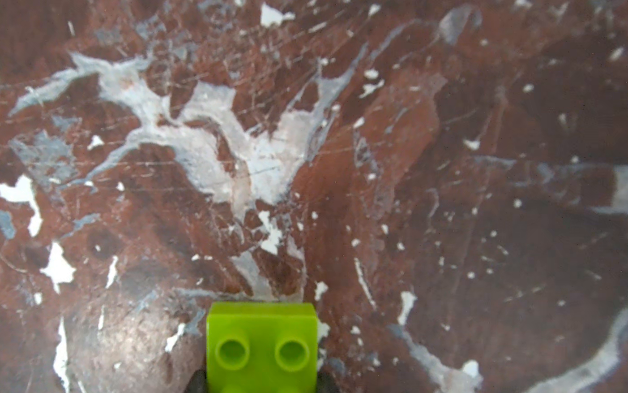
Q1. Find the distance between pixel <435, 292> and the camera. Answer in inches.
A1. The camera is 4.0 in from pixel <435, 292>.

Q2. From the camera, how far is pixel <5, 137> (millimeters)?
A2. About 75 mm.

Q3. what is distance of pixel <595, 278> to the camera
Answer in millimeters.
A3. Somewhere near 110 mm.

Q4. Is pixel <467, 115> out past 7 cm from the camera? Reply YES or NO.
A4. YES.

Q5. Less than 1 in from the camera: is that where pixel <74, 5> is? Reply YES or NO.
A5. NO.

